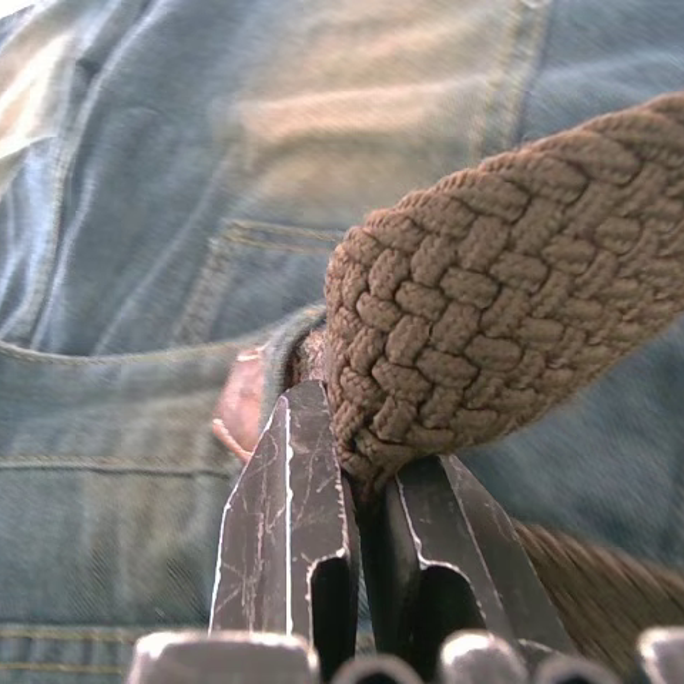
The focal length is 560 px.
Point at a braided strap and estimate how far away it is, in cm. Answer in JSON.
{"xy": [482, 298], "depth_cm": 5.9}
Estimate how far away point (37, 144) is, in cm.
27.9
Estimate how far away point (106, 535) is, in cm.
16.3
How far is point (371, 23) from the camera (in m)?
0.211
